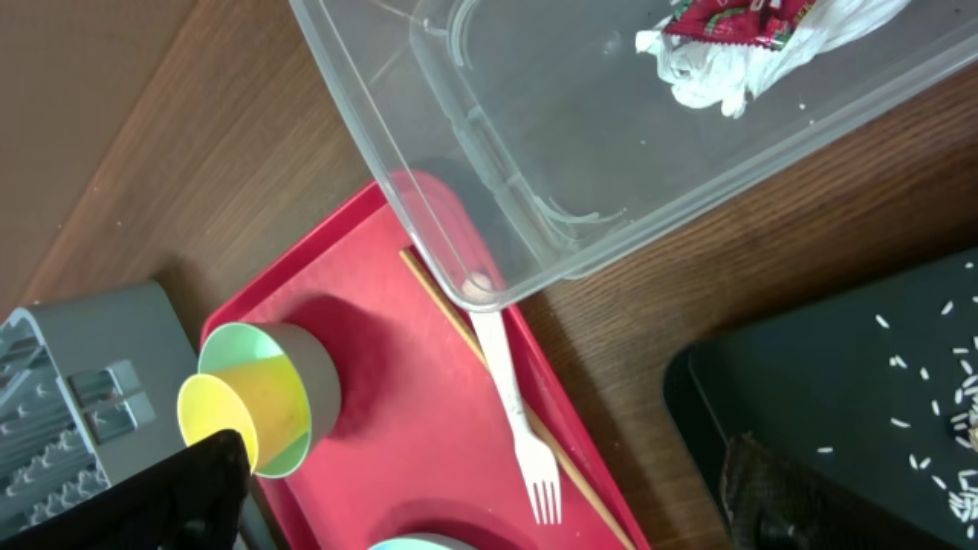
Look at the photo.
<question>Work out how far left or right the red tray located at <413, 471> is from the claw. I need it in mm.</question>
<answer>Probably 54 millimeters left.</answer>
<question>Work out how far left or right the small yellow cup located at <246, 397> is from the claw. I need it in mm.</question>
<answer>Probably 147 millimeters left.</answer>
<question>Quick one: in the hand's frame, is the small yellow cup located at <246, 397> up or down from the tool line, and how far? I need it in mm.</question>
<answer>Move 124 millimeters down.</answer>
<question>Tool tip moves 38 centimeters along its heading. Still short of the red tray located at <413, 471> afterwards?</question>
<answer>No.</answer>
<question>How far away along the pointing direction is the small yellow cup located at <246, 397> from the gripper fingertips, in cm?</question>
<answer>Roughly 17.1 centimeters ahead of the tips.</answer>
